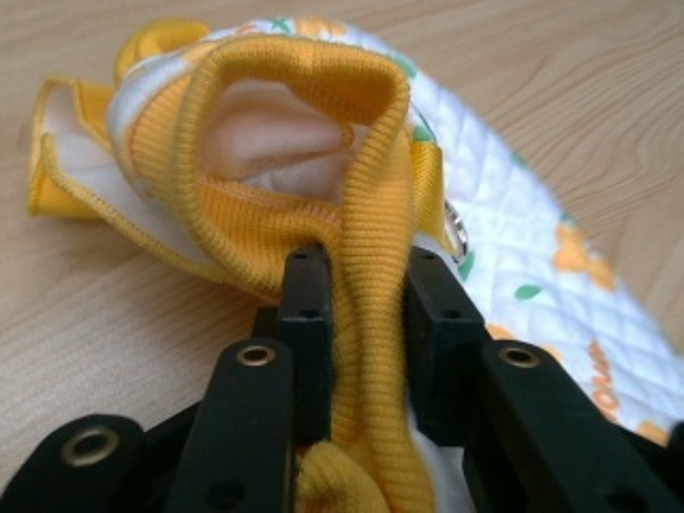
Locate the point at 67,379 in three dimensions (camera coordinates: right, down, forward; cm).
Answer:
(-8.3, 3.7, 13.5)

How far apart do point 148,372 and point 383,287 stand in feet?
0.298

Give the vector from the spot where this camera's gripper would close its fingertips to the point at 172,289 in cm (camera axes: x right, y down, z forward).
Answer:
(-6.1, 0.4, 4.2)

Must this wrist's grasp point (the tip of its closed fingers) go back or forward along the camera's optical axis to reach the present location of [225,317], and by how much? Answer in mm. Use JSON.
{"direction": "forward", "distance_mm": 41}

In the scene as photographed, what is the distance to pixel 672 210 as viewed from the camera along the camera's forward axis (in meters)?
0.224

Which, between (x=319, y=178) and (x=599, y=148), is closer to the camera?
(x=319, y=178)

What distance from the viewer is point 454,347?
2.95 inches

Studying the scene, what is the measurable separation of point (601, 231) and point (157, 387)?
190mm

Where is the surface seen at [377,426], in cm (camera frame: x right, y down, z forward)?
(0.6, 2.9, 7.9)

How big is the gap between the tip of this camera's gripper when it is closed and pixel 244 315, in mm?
58

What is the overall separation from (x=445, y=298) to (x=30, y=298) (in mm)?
134

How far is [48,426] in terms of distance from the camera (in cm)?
12.8

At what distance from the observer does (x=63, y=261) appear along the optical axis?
0.499 ft

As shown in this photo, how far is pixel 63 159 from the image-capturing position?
121 mm

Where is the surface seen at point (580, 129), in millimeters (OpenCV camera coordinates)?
(120, -64, 241)

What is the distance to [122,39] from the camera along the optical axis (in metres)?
0.208

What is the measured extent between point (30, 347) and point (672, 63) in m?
0.360

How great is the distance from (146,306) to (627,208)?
0.691 feet

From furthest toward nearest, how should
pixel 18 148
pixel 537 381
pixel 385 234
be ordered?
pixel 18 148
pixel 385 234
pixel 537 381

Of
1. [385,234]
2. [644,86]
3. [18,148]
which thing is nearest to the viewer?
[385,234]

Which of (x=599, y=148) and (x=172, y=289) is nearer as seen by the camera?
(x=172, y=289)

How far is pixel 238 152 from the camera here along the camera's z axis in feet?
0.323

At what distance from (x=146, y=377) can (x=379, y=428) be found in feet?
0.298

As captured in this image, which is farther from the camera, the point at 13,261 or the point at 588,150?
the point at 588,150

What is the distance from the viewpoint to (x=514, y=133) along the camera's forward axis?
0.229 m

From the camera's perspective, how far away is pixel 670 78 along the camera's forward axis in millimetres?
280

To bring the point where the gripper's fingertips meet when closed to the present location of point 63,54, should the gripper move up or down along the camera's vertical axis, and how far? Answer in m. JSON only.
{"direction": "up", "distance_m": 0.097}
